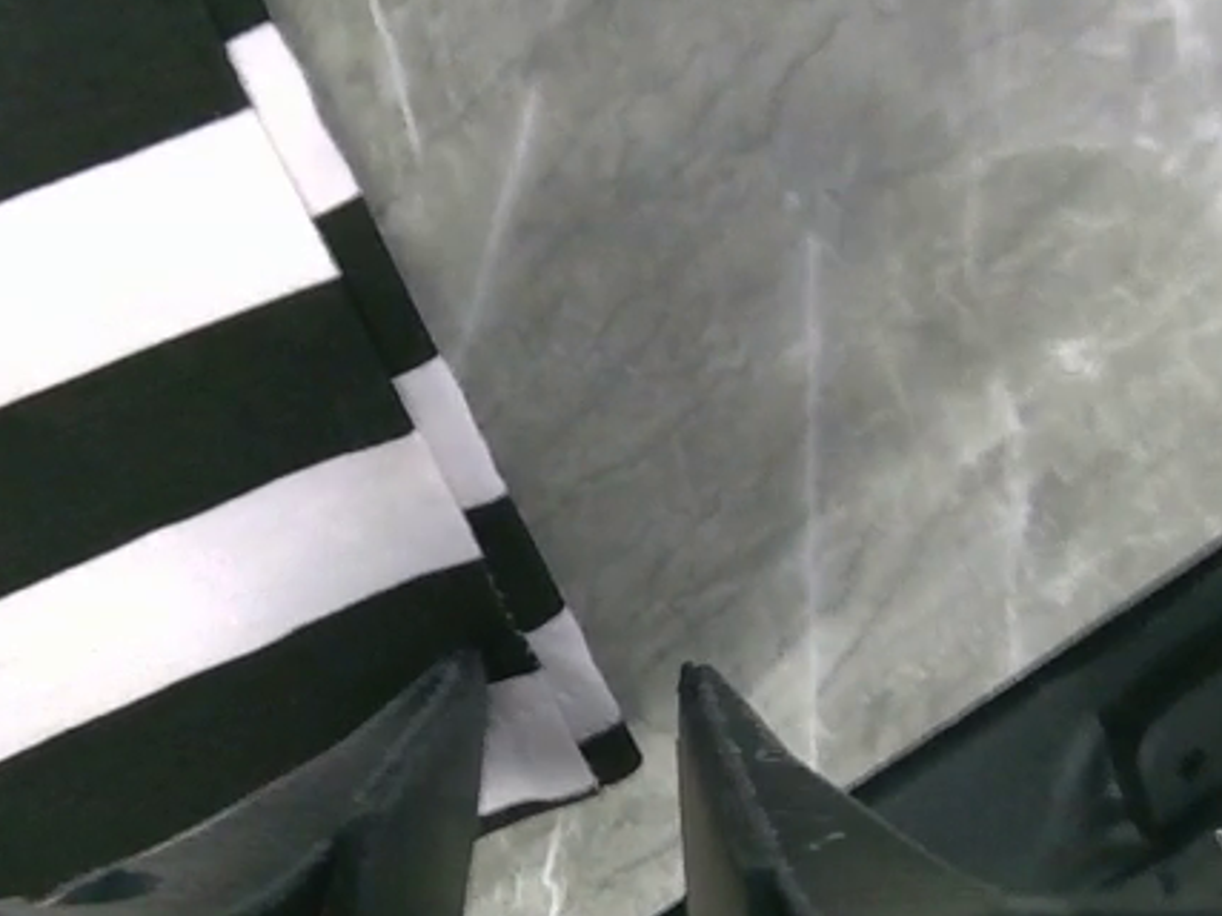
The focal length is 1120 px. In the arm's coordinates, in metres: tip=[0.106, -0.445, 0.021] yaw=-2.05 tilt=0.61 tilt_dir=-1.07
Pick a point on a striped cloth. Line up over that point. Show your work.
Striped cloth: at (107, 493)
Where the gripper would land: (561, 661)
Error right in the picture ≈ -0.054 m
Error up in the picture ≈ 0.030 m
Picture right, in the arm's axes = (cos(yaw), sin(yaw)) = (cos(-2.05), sin(-2.05)) = (-0.461, -0.887)
Picture up, in the arm's axes = (-sin(yaw), cos(yaw)) = (0.887, -0.461)
Move = error right * picture right + error up * picture up = -0.054 * (-0.461, -0.887) + 0.030 * (0.887, -0.461) = (0.052, 0.034) m
New position = tip + move = (0.106, -0.445) + (0.052, 0.034) = (0.158, -0.411) m
Length of the move = sqrt(0.052^2 + 0.034^2) = 0.062 m
Lined up before moving (within 0.02 m)? 0.062 >= 0.02, so no
